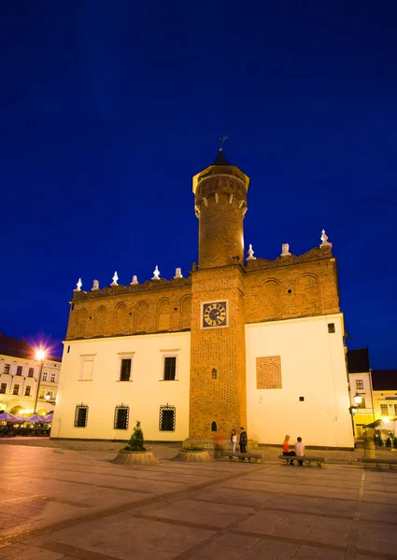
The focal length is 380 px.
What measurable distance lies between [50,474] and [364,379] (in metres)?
45.7

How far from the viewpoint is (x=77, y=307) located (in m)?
32.6

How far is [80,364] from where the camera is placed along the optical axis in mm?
30359

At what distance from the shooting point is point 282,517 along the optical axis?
6426 mm

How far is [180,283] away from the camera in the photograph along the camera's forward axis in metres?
28.8

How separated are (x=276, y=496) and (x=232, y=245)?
63.3 ft

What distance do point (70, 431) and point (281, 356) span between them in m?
17.3

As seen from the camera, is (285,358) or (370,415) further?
(370,415)

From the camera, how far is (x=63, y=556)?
4309 mm

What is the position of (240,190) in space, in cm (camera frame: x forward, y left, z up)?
(2842, -317, 674)

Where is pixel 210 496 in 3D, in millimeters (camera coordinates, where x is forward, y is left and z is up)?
(8297, -268, -4768)

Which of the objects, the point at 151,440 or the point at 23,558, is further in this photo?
the point at 151,440

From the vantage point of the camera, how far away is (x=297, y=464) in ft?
52.5

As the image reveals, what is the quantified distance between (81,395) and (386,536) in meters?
27.0

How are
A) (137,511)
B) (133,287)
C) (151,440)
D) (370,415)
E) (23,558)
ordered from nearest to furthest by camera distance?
(23,558)
(137,511)
(151,440)
(133,287)
(370,415)

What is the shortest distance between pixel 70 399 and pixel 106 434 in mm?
4528

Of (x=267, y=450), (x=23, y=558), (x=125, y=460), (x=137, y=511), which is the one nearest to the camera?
(x=23, y=558)

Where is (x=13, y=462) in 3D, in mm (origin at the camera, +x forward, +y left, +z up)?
(13625, 6696, -6612)

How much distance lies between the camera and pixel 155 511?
669cm

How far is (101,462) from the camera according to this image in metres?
14.9

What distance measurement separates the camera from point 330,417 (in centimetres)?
2120

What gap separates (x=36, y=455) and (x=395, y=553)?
1662 centimetres
